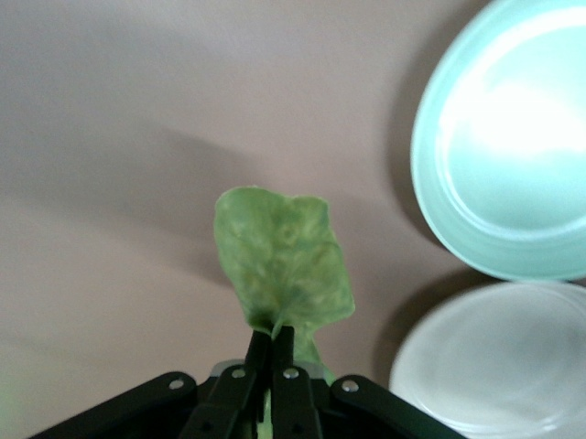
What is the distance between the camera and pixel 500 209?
251 mm

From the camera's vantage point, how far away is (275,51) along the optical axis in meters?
0.229

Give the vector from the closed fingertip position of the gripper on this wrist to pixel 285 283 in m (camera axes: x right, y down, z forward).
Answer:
(0.006, -0.036, -0.013)

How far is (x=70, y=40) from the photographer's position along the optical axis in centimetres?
23.2

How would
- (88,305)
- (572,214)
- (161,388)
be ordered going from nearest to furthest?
(161,388) < (572,214) < (88,305)

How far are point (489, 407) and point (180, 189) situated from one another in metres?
0.329

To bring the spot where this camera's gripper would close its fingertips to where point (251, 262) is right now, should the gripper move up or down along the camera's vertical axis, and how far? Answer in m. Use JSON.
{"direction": "up", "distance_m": 0.046}

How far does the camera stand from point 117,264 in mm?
294

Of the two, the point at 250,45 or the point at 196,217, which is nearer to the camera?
the point at 250,45

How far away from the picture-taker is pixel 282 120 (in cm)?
24.5

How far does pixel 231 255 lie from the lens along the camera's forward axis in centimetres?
15.0

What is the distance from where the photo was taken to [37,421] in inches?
14.50

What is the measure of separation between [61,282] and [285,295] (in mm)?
250

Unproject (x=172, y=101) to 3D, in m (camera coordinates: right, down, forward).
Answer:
(-0.085, -0.084, 0.244)

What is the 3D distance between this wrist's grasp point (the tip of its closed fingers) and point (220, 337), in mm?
168

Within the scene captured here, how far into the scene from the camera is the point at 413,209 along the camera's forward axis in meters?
0.265

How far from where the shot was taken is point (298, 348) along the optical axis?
152 millimetres

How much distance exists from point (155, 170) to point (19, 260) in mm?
151

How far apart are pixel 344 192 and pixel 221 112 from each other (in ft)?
0.343

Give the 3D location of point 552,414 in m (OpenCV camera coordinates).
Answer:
(0.231, 0.173, 0.318)

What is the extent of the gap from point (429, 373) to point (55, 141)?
0.350 m

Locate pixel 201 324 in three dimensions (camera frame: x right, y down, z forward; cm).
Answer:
(-8.3, 8.9, 31.2)

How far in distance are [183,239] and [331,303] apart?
0.165 meters

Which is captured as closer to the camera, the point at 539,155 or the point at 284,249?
the point at 284,249

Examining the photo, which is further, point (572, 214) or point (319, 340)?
point (319, 340)

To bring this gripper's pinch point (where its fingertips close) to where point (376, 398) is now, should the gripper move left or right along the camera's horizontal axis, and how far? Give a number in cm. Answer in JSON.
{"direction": "right", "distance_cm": 3.4}

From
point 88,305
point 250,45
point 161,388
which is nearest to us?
point 161,388
